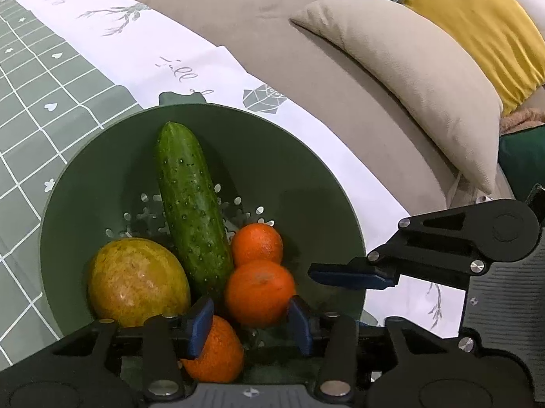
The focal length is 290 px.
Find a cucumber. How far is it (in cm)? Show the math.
Location: (186, 188)
Endpoints: (165, 217), (217, 203)
Span in the image = √((217 − 165)² + (217 − 203)²) = 54 px
Physical span ≈ 3.6 cm
Depth = focal length × physical span / span in the image = 290 × 3.6 / 54 = 19.3 cm
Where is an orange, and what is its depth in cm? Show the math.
Location: (260, 289)
Endpoints: (243, 325), (273, 262)
Span in the image = √((273 − 243)² + (325 − 262)²) = 70 px
Physical span ≈ 3.9 cm
Depth = focal length × physical span / span in the image = 290 × 3.9 / 70 = 16.2 cm
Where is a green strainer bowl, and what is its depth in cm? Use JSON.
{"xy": [267, 177], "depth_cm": 22.7}
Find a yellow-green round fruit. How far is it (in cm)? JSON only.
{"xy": [136, 282], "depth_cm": 15.1}
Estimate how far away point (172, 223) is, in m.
0.187
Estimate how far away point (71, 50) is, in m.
0.271
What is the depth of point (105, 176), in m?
0.176
